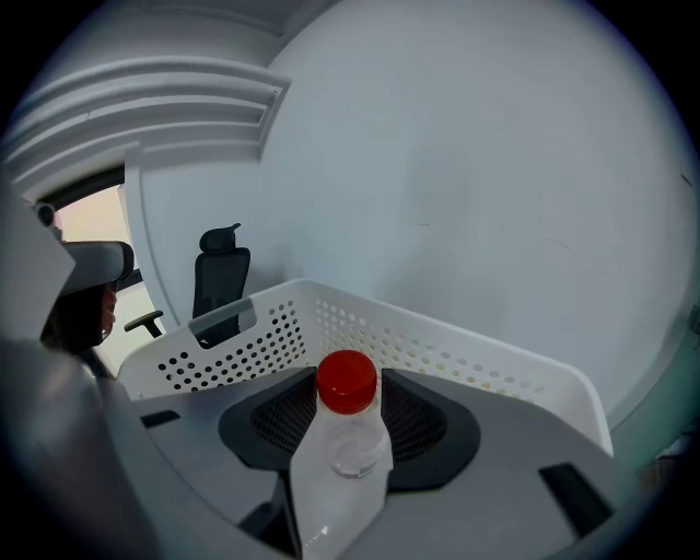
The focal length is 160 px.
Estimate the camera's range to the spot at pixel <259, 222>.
126.1cm
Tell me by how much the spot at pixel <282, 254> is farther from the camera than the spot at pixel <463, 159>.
85.9cm
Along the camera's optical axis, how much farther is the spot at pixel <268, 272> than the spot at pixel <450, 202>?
100.3cm
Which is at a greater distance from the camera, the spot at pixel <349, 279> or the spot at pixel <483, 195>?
The spot at pixel <349, 279>
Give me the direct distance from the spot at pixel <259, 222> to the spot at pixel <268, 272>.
46.1cm
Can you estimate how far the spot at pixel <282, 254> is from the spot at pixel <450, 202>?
115.0cm
